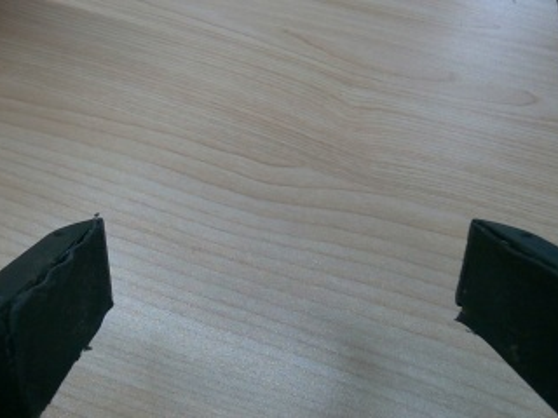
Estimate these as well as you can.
Q1. What distance separates the surface at <522, 143> from the camera? No need to be exact.
A1. 20 centimetres

Q2. How far from the camera would you say the surface at <468, 93> is? No need to be exact.
A2. 21 centimetres

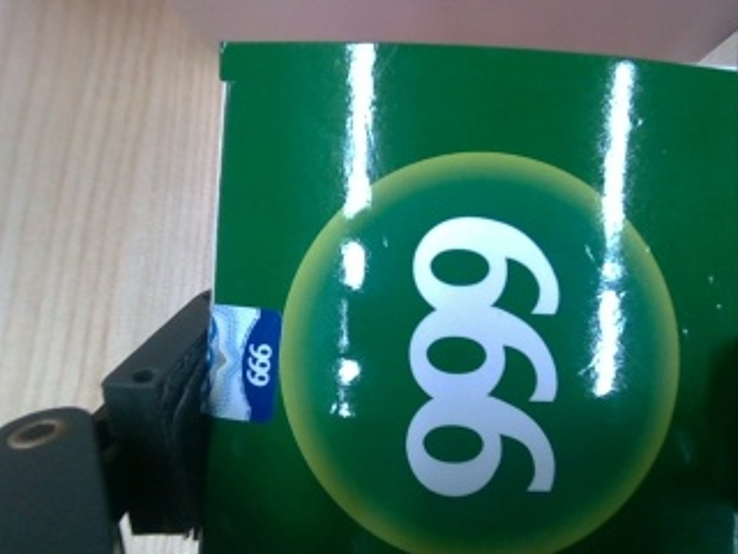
Q3. What distance separates the surface at <390, 132> from the camera? No need to be exact.
A3. 7 centimetres

Q4. How far from the camera would you say the surface at <326, 162> is? No need to be exact.
A4. 7 centimetres

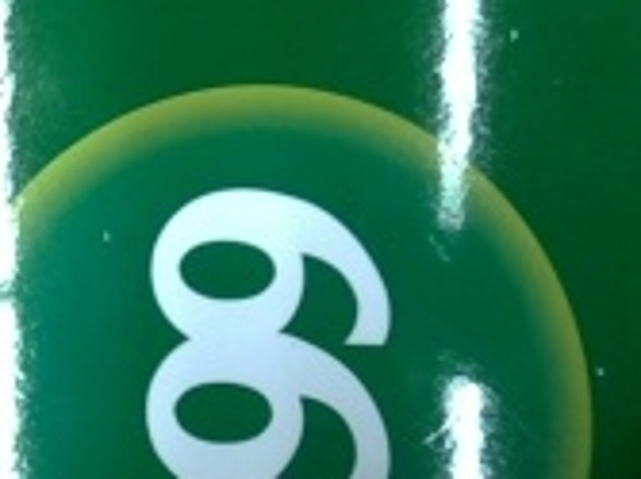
Q5. What distance separates the surface at <289, 258> from the camera? No need to be exact.
A5. 7 centimetres

Q6. How far from the camera would you say the surface at <385, 155> is? No need to be exact.
A6. 8 centimetres

